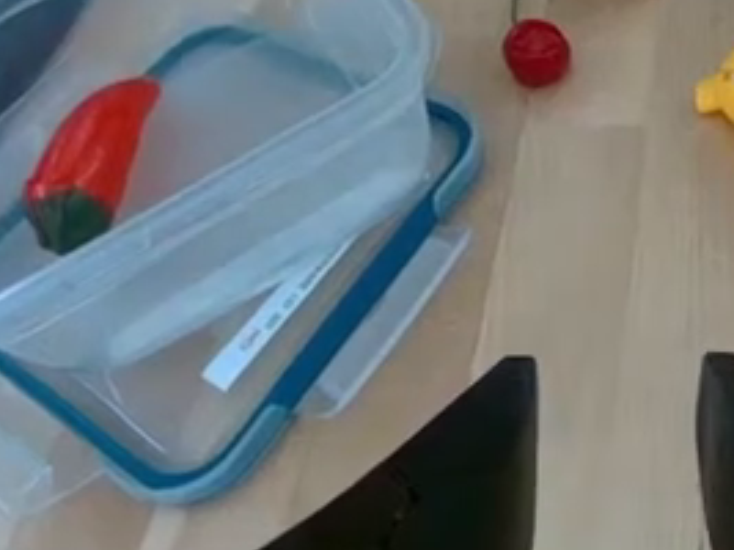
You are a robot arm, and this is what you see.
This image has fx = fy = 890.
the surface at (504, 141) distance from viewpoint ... 33 centimeters
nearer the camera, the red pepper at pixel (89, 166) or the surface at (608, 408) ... the surface at (608, 408)
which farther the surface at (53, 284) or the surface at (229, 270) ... the surface at (229, 270)
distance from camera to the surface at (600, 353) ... 27 centimeters
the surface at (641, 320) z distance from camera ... 27 centimeters
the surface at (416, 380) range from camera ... 28 centimeters
